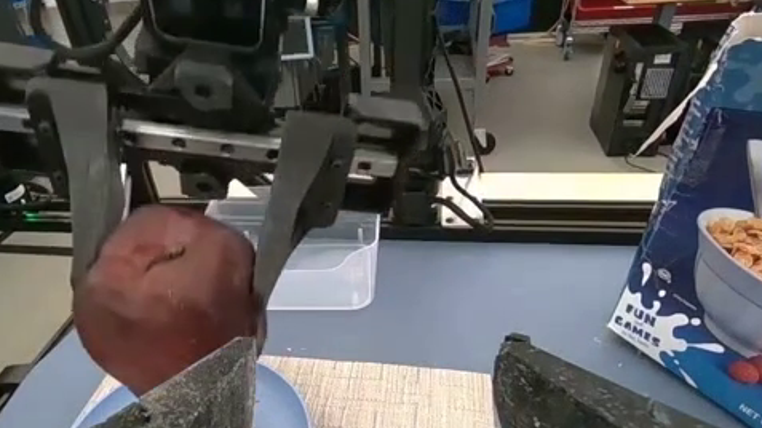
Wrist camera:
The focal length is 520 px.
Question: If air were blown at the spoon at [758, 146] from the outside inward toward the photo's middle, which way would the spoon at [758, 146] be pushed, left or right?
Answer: left

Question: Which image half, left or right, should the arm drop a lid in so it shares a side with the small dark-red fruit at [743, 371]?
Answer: right

